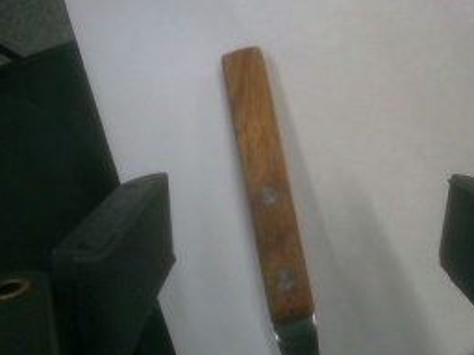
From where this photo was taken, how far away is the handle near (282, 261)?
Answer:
120 millimeters
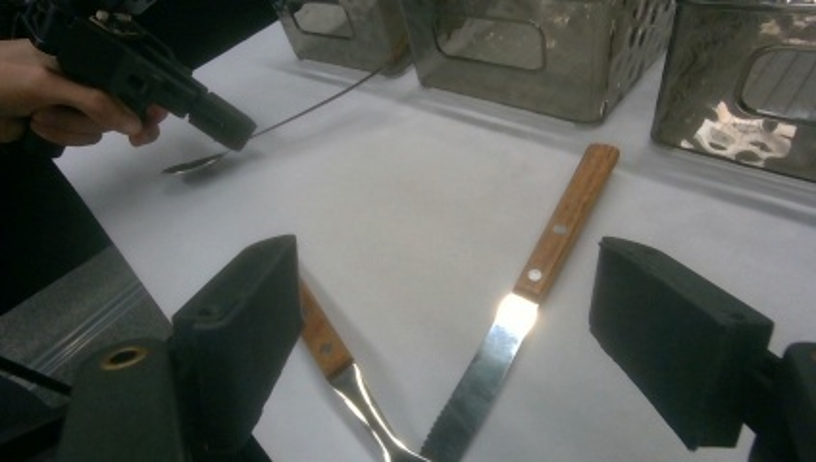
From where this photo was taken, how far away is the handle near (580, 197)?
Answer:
202 millimeters
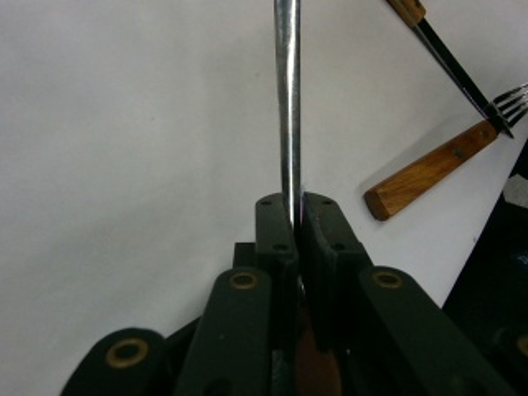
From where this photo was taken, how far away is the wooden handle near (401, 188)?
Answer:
169 millimeters
